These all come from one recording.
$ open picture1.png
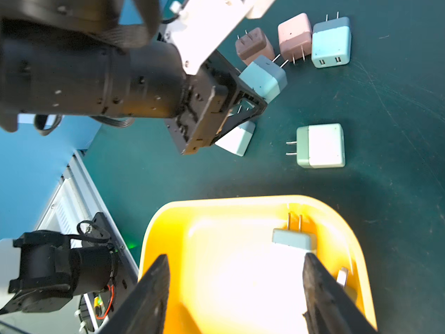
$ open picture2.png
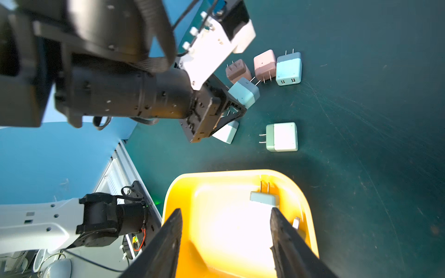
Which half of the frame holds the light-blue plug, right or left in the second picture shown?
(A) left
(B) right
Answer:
(B)
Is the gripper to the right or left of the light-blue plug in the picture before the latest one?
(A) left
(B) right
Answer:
(A)
